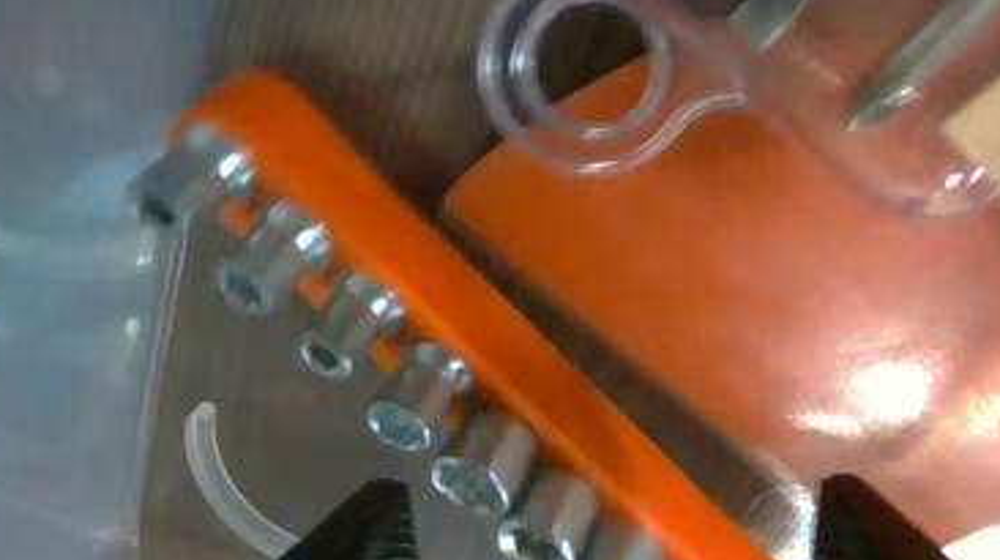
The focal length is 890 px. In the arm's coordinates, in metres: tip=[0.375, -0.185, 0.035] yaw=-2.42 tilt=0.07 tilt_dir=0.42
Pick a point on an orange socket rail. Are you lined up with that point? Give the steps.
Orange socket rail: at (255, 110)
Going straight down, the gripper lands at: (634, 332)
Error right in the image ≈ -0.048 m
Error up in the image ≈ 0.034 m
Image right, in the arm's axes = (cos(yaw), sin(yaw)) = (cos(-2.42), sin(-2.42)) = (-0.751, -0.661)
Image up, in the arm's axes = (-sin(yaw), cos(yaw)) = (0.661, -0.751)
Move = error right × image right + error up × image up = -0.048 × (-0.751, -0.661) + 0.034 × (0.661, -0.751) = (0.059, 0.006) m
Goal = tip + move = (0.375, -0.185) + (0.059, 0.006) = (0.434, -0.179) m
Length of the move = √(0.059² + 0.006²) = 0.059 m
Lined up (within 0.02 m)? 0.059 ≥ 0.02, so no
